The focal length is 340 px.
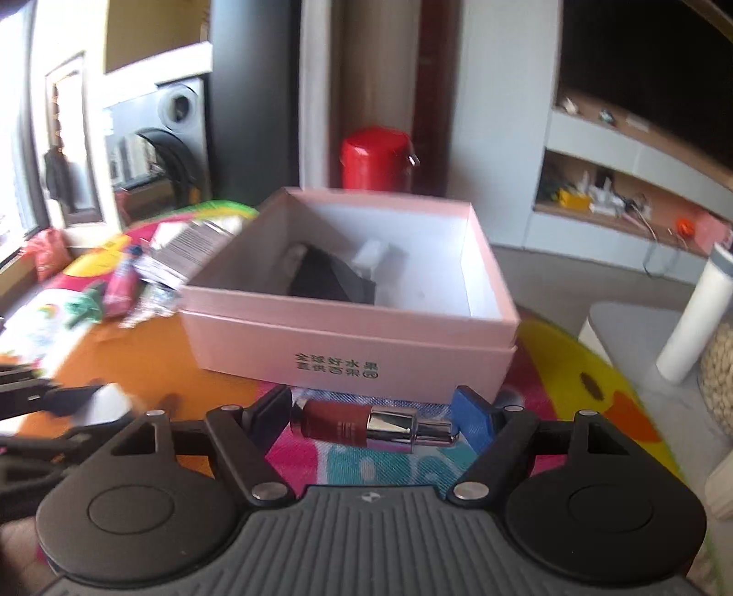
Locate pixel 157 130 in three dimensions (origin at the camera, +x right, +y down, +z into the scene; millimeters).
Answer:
(-851, -703, 1010)

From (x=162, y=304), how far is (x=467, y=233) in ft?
0.959

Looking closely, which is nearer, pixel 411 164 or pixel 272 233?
pixel 272 233

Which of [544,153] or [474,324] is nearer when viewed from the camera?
[474,324]

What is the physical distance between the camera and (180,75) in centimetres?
92.4

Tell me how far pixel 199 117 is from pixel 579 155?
5.510ft

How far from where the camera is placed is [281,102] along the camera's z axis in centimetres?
98.7

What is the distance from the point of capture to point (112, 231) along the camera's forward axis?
1354mm

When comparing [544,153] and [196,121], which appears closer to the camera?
[196,121]

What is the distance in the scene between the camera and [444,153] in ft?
4.942

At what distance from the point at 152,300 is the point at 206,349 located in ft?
0.380

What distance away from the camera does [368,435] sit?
116mm

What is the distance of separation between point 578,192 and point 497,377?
1927 mm

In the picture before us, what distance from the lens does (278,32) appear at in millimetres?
830

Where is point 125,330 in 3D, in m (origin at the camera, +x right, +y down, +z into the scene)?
(-0.212, 0.018, 0.236)

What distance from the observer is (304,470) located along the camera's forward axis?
162 millimetres

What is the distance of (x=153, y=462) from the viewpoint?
0.184 ft
